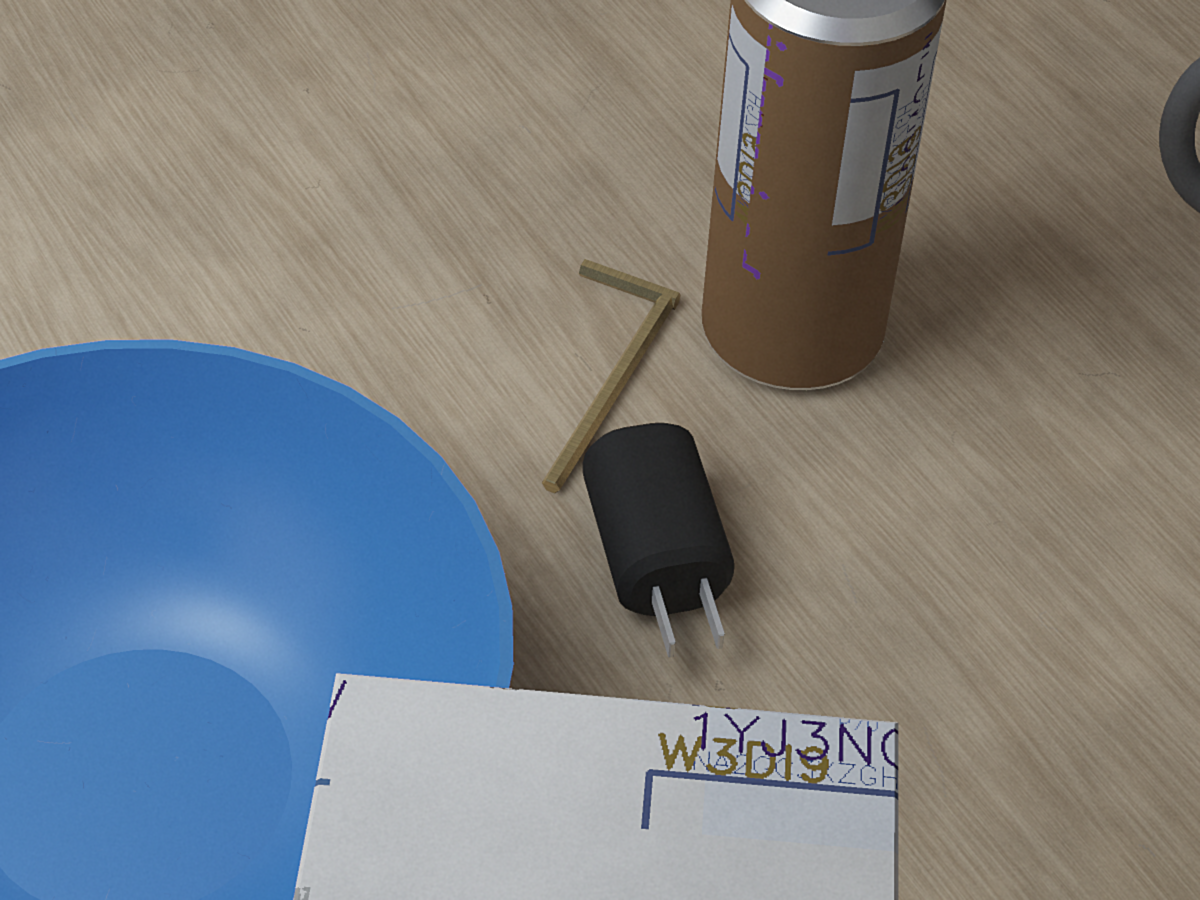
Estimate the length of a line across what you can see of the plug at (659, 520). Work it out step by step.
Actual size ≈ 5.0 cm
Opposite edges: (632, 426), (685, 610)
Apparent size = √((685 - 632)² + (610 - 426)²) = 191 px
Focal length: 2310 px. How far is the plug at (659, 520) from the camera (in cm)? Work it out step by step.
Distance from the camera = focal length · actual size / apparent size = 2310 · 5.0 / 191 = 60.5 cm
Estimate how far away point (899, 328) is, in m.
0.671
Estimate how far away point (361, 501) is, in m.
0.575
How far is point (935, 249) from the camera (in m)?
0.693
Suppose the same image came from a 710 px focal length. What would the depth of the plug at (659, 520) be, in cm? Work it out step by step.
Distance from the camera = focal length · actual size / apparent size = 710 · 5.0 / 191 = 18.6 cm
